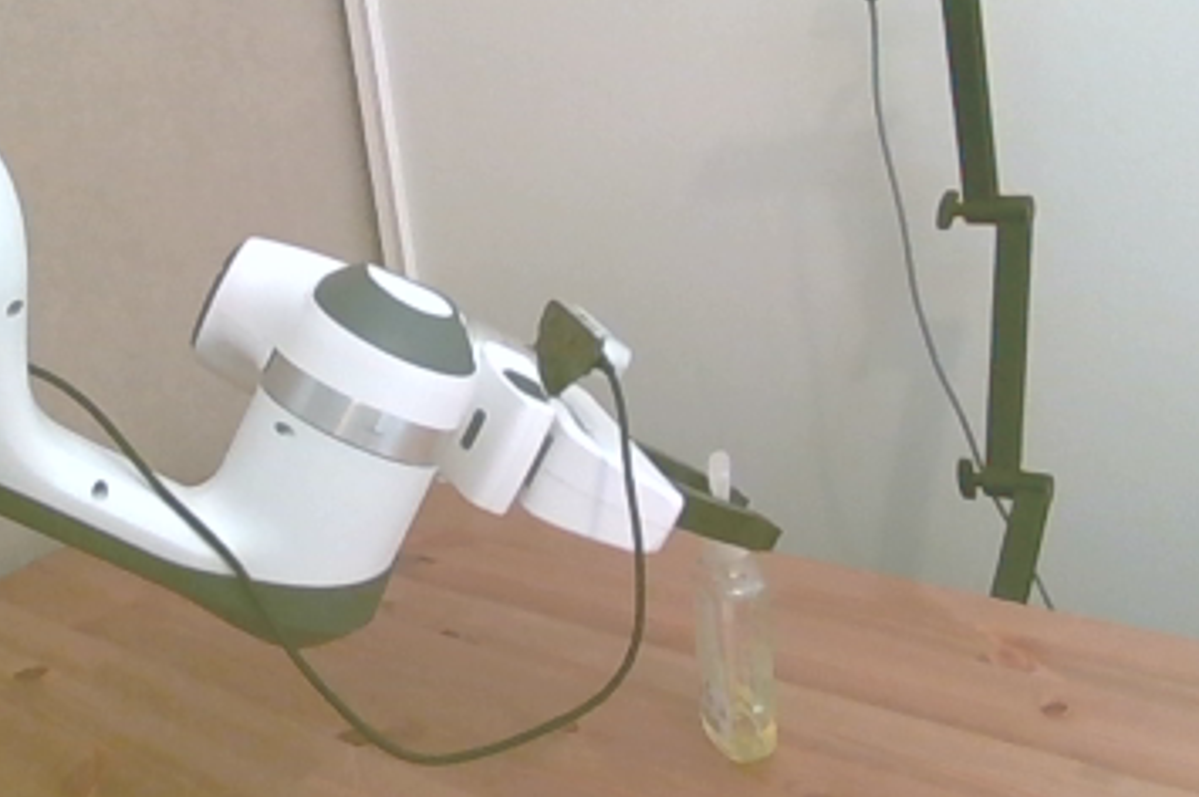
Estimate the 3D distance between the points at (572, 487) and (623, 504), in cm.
2.7
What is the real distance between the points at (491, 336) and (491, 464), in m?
0.09
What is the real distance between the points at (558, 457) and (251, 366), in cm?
16.3
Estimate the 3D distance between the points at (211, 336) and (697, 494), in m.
0.28
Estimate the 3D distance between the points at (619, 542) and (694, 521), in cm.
9.4
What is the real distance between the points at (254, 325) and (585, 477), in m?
0.18
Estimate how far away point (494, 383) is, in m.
0.69
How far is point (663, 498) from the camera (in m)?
0.67
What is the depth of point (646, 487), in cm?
67.0
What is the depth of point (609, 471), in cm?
66.7
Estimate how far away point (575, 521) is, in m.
0.67
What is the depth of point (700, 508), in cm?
75.2
